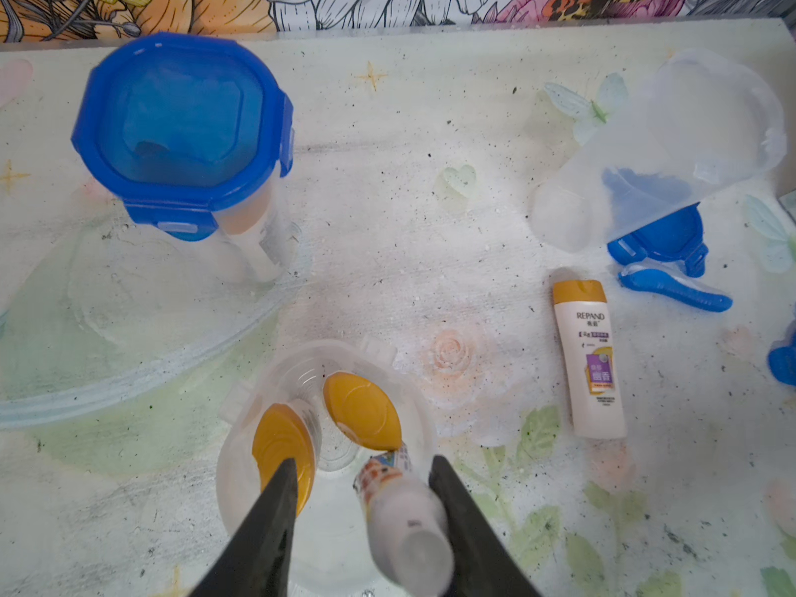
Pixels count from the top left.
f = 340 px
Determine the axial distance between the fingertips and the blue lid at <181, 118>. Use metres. Approx. 0.106 metres.
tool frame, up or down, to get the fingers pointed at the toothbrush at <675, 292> Down.
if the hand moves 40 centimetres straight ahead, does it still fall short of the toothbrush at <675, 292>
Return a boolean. False
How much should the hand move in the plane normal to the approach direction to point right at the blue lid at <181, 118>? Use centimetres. Left: 8.4 centimetres, up: 8.4 centimetres.
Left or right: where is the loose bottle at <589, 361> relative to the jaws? Right.
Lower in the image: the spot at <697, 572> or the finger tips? The spot at <697, 572>.
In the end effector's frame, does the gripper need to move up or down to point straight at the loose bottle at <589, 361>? Down.
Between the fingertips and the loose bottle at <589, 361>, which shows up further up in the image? The loose bottle at <589, 361>.
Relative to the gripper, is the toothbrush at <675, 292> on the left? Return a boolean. False
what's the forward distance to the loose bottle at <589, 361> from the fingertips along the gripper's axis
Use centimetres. Approx. 14.9 centimetres.
